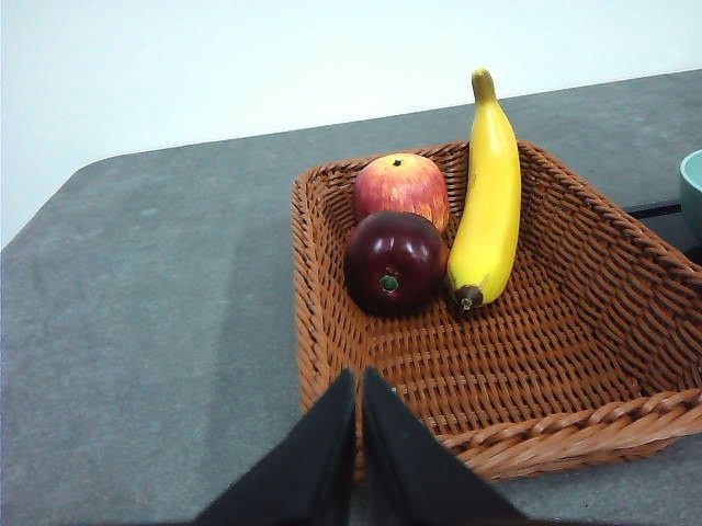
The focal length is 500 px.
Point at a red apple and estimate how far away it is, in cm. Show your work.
Location: (400, 189)
Edge pixels: (354, 183), (447, 194)
Apparent size = sqrt((447 - 354)^2 + (194 - 183)^2) = 94 px
Real size: about 6.6 cm
Distance = focal length * real size / apparent size = 500 * 6.6 / 94 = 35.1 cm
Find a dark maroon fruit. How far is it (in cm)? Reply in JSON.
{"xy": [396, 261], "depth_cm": 29.1}
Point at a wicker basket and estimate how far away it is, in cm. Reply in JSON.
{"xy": [548, 373], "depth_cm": 27.0}
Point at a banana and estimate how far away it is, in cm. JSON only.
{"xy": [487, 198], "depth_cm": 33.6}
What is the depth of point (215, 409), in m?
0.28
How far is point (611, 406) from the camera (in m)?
0.19
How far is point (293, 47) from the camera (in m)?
0.63
